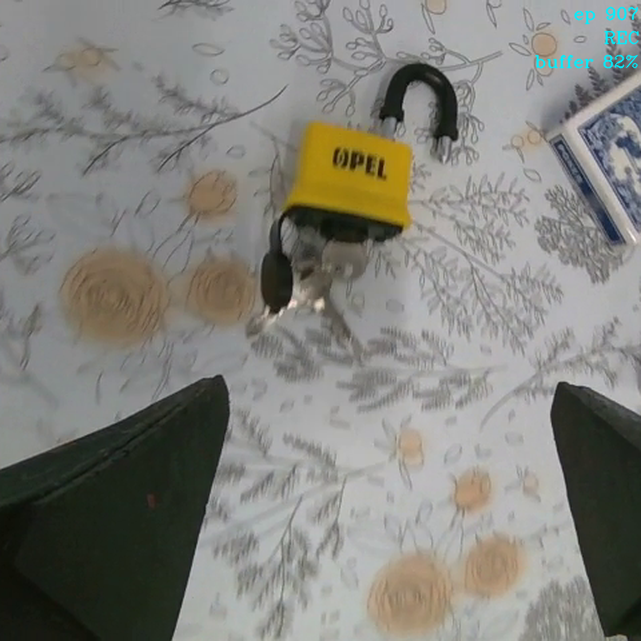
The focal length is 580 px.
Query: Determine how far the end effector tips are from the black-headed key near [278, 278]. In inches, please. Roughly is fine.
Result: 3
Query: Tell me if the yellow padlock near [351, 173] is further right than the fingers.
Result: No
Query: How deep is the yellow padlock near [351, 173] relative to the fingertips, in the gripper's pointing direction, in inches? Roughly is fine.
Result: 4
